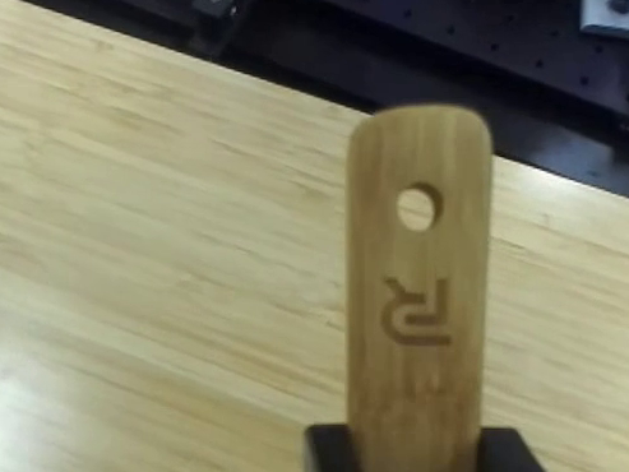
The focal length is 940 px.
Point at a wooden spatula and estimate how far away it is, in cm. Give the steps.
Pixel: (420, 147)
Edges: (347, 380), (481, 384)
Size in pixels = √((481 − 347)² + (384 − 380)²) = 134 px
Actual size ≈ 2.3 cm
Depth = focal length × actual size / size in pixels = 940 × 2.3 / 134 = 16.1 cm
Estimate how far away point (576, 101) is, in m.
0.500
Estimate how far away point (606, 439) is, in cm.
34.8
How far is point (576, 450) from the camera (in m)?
0.345
